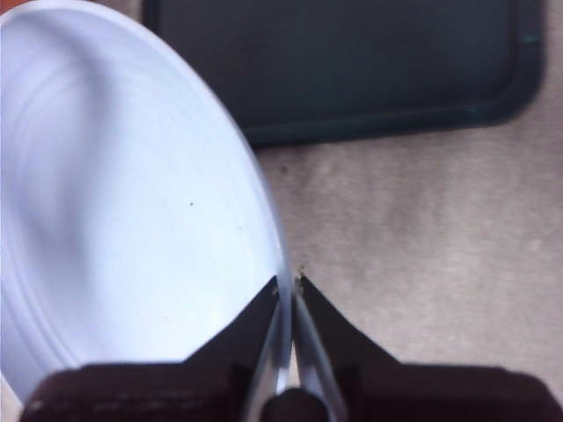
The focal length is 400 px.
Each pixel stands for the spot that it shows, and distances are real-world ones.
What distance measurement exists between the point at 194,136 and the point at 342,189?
0.120 metres

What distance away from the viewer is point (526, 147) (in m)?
0.199

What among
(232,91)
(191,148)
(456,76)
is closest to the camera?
(191,148)

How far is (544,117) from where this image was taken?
196 mm

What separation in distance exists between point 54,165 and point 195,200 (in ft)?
0.261

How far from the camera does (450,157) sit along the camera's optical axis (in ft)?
0.705

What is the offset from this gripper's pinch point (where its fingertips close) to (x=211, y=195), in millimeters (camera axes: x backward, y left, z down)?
(-24, 30, -35)

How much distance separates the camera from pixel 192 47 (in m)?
0.299

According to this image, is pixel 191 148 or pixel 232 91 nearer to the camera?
pixel 191 148

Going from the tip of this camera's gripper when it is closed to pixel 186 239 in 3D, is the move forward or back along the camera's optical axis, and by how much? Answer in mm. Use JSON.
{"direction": "forward", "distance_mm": 35}

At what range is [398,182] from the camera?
8.95 inches

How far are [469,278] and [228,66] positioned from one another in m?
0.208

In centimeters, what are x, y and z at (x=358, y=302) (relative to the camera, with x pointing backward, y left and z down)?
(-23.5, -4.1, 5.5)

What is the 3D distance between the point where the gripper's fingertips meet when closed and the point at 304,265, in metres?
0.130

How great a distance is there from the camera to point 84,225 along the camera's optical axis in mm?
184

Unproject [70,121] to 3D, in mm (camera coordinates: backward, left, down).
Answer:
(-172, 94, -38)

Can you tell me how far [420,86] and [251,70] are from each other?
0.116m

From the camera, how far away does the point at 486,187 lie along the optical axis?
20.6cm

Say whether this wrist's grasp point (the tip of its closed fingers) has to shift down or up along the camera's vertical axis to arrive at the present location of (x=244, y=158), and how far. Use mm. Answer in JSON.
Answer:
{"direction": "up", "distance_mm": 44}

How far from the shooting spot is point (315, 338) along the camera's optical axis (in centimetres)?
9.1

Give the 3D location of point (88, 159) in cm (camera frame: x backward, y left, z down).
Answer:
(-17.4, 8.7, -2.2)

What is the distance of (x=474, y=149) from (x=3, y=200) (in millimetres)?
239

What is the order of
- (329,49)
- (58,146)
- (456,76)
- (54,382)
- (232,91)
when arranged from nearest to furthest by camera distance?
1. (54,382)
2. (58,146)
3. (456,76)
4. (329,49)
5. (232,91)

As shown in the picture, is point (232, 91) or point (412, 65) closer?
point (412, 65)

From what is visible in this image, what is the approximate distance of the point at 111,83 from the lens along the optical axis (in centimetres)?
15.6

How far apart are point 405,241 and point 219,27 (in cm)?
19.9

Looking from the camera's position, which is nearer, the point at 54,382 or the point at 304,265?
the point at 54,382
